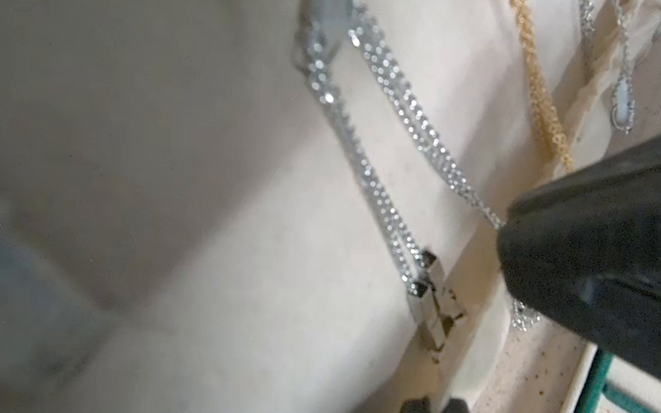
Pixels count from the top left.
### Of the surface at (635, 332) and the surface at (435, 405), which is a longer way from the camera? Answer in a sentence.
It's the surface at (435, 405).

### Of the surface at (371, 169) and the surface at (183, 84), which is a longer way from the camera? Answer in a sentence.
It's the surface at (371, 169).

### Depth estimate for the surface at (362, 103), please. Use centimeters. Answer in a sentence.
It's about 6.3 centimeters away.

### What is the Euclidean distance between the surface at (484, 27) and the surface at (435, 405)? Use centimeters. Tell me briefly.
Looks like 7.4 centimeters.

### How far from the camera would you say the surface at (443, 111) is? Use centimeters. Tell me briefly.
7.7 centimeters, roughly.

